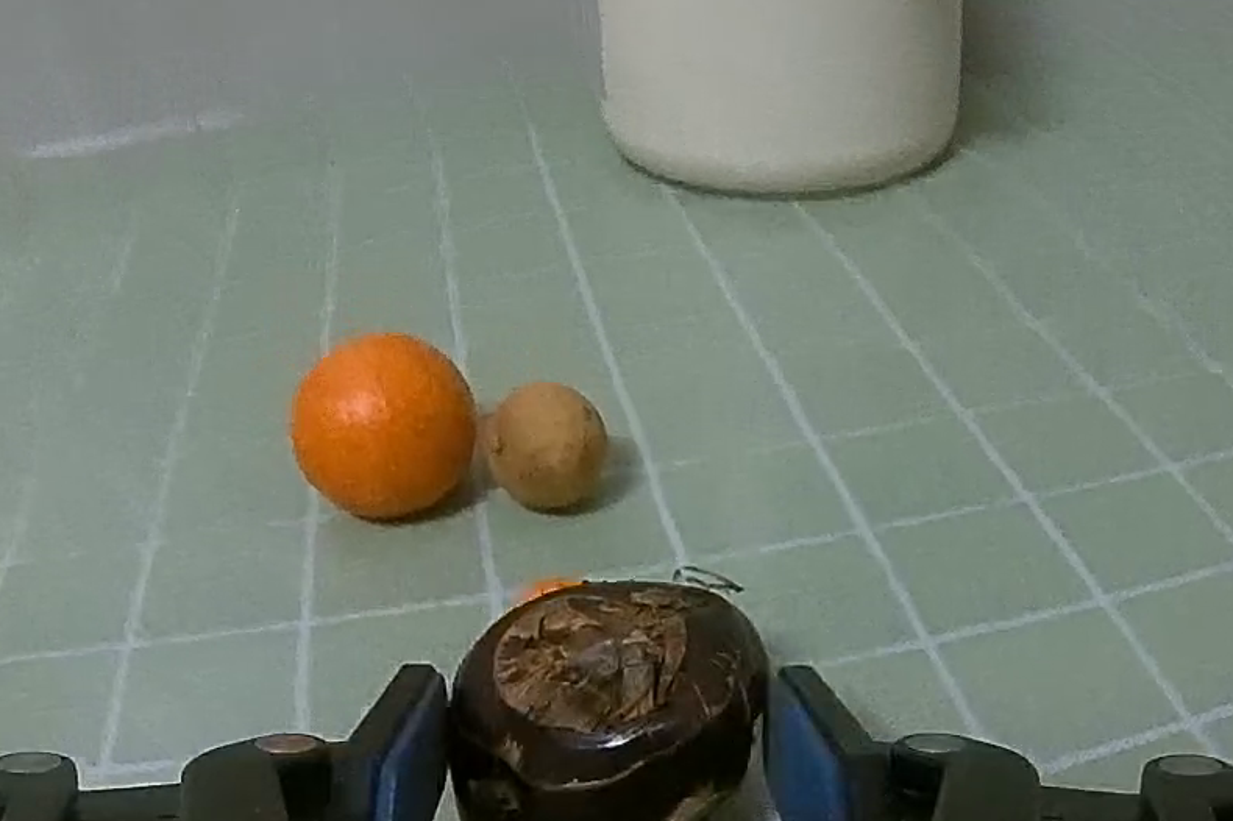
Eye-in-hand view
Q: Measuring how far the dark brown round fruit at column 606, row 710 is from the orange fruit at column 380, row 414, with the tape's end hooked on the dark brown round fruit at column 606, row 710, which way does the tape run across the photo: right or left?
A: left
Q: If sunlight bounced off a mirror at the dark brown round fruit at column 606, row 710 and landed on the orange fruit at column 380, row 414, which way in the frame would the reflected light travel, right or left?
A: left
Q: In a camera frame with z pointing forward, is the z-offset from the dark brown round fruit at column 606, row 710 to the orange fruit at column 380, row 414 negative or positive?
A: positive
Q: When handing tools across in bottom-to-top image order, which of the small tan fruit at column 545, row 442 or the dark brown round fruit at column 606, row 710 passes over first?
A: the dark brown round fruit
